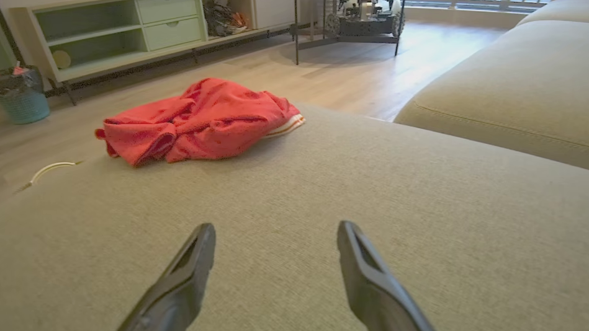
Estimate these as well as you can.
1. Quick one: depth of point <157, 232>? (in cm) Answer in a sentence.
Measured from the camera, point <157, 232> is 24.7 centimetres away.
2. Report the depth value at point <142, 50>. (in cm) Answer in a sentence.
From the lens, point <142, 50> is about 198.8 centimetres away.
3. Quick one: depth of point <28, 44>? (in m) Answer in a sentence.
Seen from the camera, point <28, 44> lies at a depth of 1.642 metres.
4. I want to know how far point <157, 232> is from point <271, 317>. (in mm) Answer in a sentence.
The estimated distance from point <271, 317> to point <157, 232> is 129 millimetres.
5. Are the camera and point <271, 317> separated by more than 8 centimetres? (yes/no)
Yes
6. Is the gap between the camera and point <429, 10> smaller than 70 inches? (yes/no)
No
